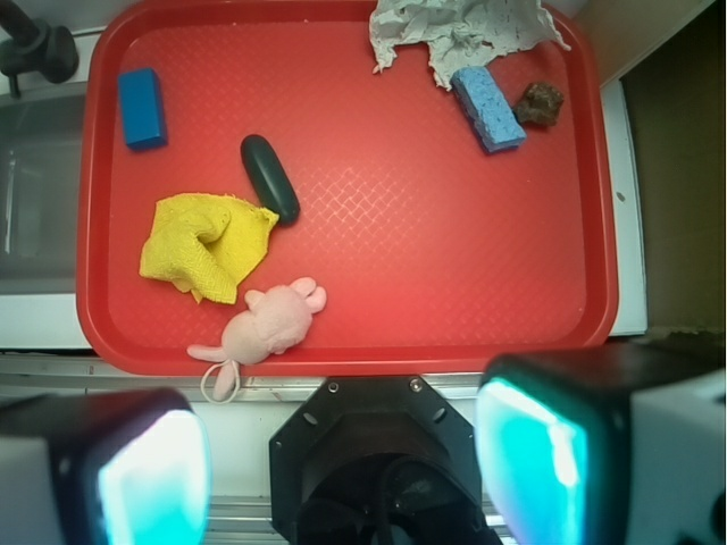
range to the pink plush toy at pixel (x=273, y=321) = 262 millimeters
line length the spot at (x=255, y=357) to the blue sponge at pixel (x=489, y=108) = 260 millimeters
the blue sponge at pixel (x=489, y=108) range from camera = 287 millimeters
range to the yellow cloth at pixel (x=210, y=244) = 280 millimeters
the smooth dark blue block at pixel (x=142, y=108) camera depth = 287 millimeters
the crumpled white cloth at pixel (x=460, y=28) depth estimate = 292 millimeters
